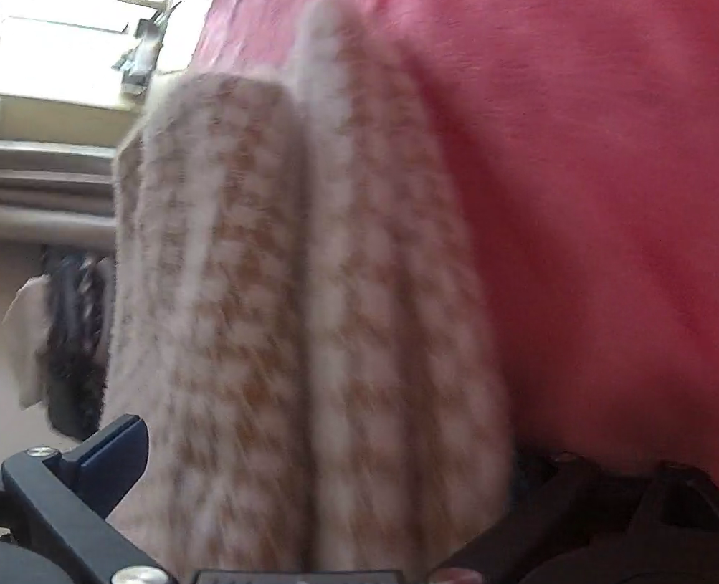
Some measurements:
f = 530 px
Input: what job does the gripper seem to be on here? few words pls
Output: handling or folding fabric
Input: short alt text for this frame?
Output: Gripper at checked fabric beside pinkish-red cloth
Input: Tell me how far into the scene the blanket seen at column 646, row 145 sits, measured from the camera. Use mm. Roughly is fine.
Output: about 94 millimeters
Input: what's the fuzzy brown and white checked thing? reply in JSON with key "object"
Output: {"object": "folded cloth, maybe a blanket"}
